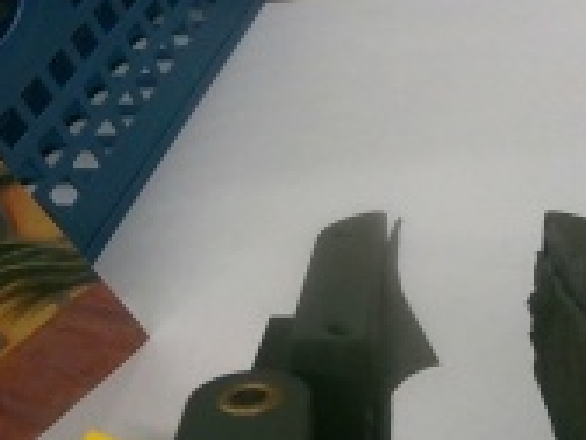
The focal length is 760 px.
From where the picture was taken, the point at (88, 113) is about 33 centimeters away.
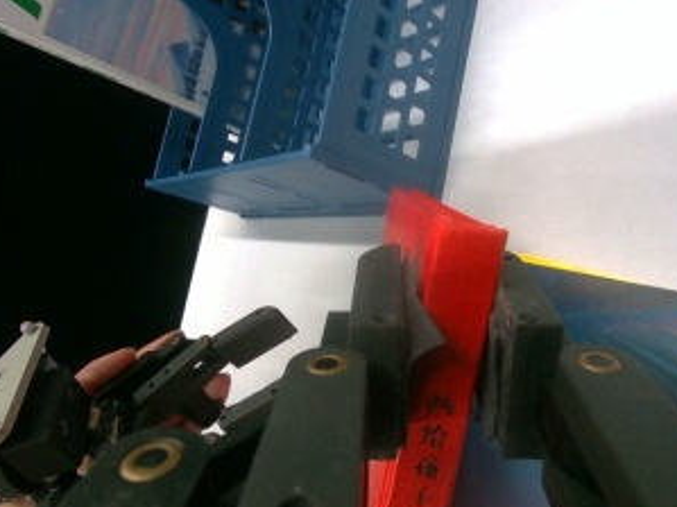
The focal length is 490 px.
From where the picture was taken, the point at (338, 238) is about 36 centimeters away.
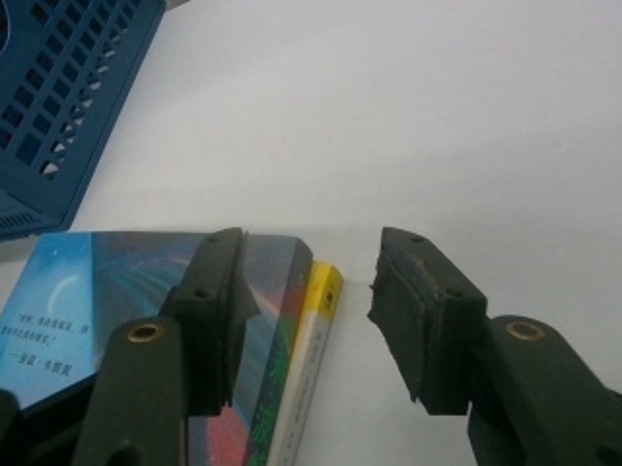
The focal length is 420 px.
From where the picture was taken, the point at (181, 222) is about 24 centimeters away.
